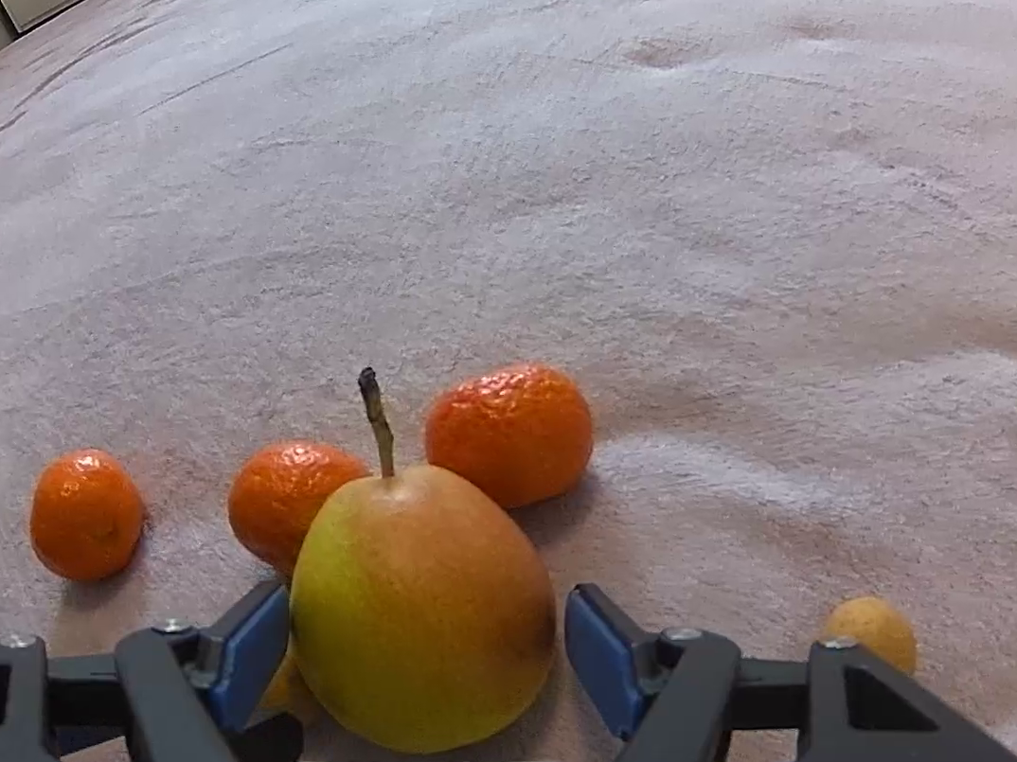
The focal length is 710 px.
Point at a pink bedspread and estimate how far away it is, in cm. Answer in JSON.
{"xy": [534, 123], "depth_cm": 33.1}
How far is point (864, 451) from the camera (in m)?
0.178
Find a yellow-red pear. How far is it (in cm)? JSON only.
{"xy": [421, 615], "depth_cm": 12.3}
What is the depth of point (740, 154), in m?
0.273
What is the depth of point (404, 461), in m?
0.228
